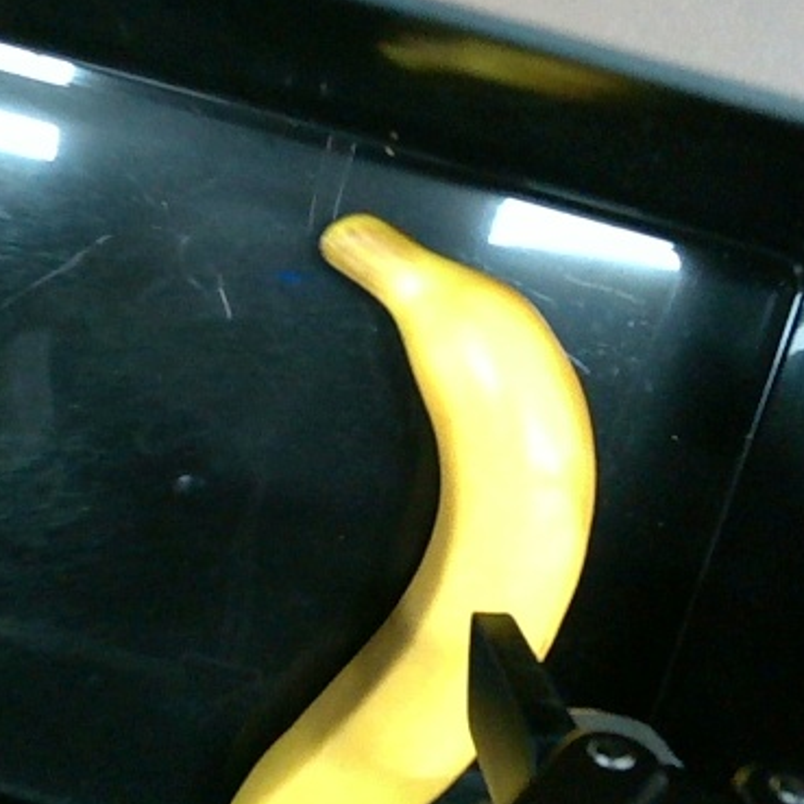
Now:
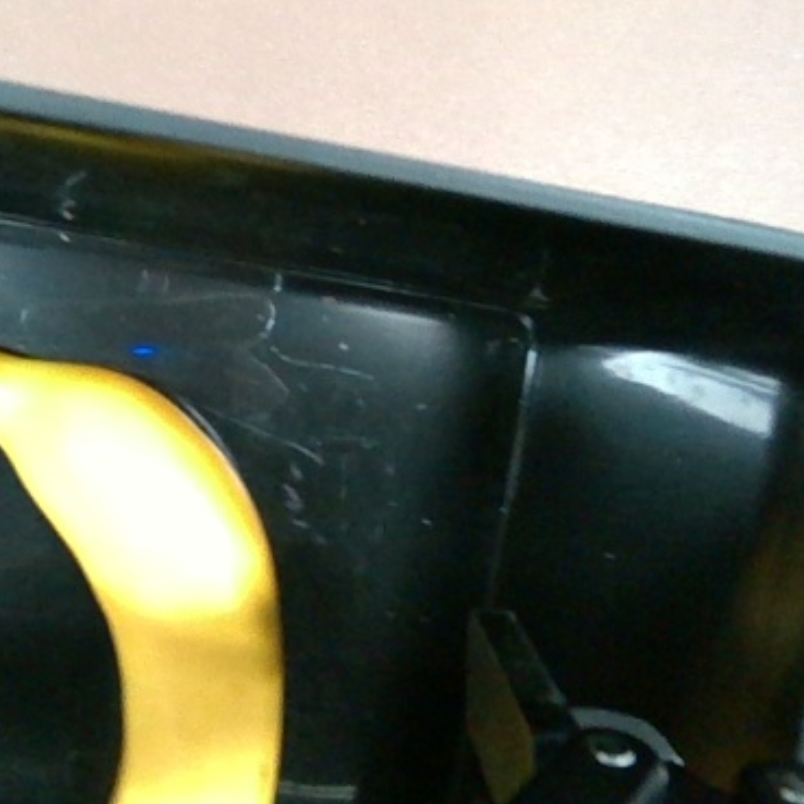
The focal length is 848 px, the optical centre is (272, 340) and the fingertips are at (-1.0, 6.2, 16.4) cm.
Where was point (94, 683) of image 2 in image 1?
[339, 537]
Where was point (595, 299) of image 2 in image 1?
out of view
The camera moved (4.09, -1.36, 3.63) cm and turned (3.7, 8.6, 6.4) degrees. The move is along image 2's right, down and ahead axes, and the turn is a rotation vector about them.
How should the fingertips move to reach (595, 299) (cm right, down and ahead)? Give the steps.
Same point in image 1: out of view, so can't triangulate
Depth ≈ 18.1 cm
Right of the camera = (x - centre x) × depth / focal length = (595 - 272) × 18.1 / 848 = 6.9 cm
Down from the camera = (y - centre y) × depth / focal length = (299 - 340) × 18.1 / 848 = -0.9 cm
From the fingertips = (right, down, depth) - fingertips = (6.9, -0.9, 18.1) - (-1.0, 6.2, 16.4) = (7.9, -7.1, 1.7) cm
Between the fingers? no
